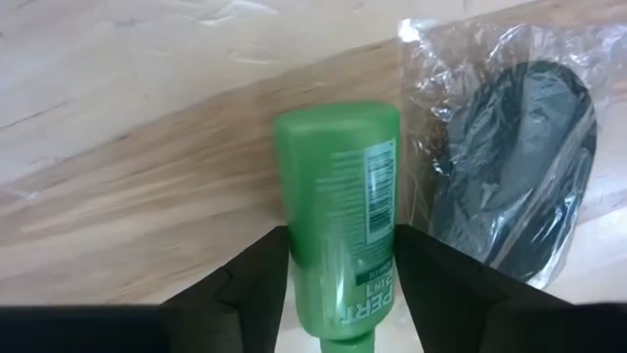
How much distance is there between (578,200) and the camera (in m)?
0.120

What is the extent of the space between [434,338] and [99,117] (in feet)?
0.375

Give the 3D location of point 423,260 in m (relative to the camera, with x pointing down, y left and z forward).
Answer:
(0.021, -0.028, 0.083)

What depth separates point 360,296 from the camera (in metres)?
0.097

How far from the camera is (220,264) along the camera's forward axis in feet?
0.403

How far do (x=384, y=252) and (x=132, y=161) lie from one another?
0.282ft

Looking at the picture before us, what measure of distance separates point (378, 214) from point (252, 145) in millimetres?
48

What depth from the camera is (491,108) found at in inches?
4.13

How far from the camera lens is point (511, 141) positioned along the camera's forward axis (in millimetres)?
107

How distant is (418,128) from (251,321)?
86 mm

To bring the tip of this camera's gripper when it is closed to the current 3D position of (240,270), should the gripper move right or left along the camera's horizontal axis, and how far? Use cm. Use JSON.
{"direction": "left", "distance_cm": 2.7}

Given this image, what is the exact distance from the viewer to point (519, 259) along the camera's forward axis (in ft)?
0.386

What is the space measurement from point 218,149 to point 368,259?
6.0cm

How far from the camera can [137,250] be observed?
0.115 m

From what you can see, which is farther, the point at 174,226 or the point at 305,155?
the point at 174,226

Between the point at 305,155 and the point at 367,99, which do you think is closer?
the point at 305,155

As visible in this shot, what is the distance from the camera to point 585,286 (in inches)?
6.33

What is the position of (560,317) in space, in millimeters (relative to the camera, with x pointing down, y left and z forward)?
(19, -34, 43)

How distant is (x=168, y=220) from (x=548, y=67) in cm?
14.3

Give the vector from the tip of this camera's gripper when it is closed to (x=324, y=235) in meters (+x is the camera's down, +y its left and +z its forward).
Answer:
(-0.003, 0.008, -0.019)

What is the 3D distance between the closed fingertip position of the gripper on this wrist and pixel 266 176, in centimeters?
3.4

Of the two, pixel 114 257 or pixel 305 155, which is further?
pixel 114 257

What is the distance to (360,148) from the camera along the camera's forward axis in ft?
0.275

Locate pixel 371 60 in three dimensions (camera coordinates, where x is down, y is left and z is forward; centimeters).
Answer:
(-3.9, -1.8, 10.3)

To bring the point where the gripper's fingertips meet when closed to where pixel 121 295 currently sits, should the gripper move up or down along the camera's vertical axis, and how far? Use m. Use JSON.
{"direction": "down", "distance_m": 0.026}
